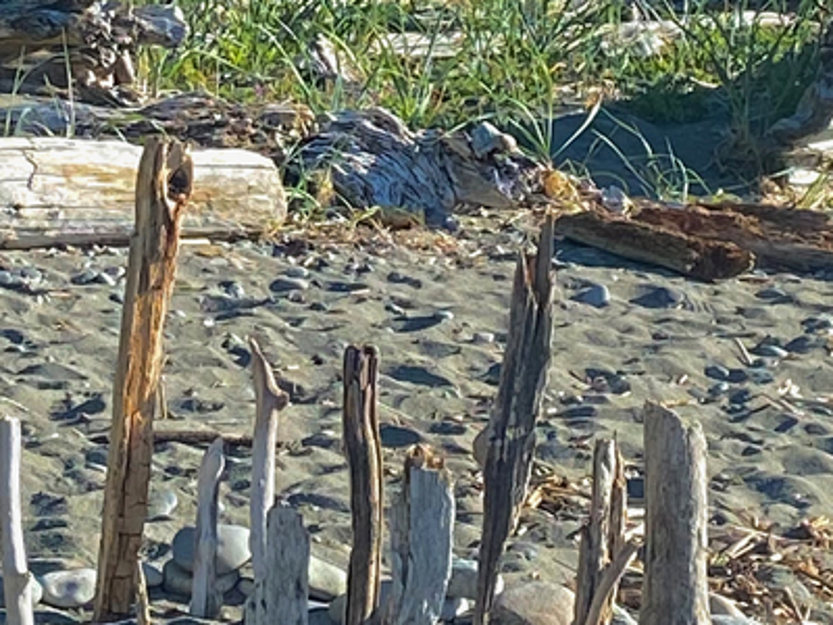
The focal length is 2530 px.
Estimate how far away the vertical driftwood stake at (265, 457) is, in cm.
355.3
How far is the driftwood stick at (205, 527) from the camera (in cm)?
400.8
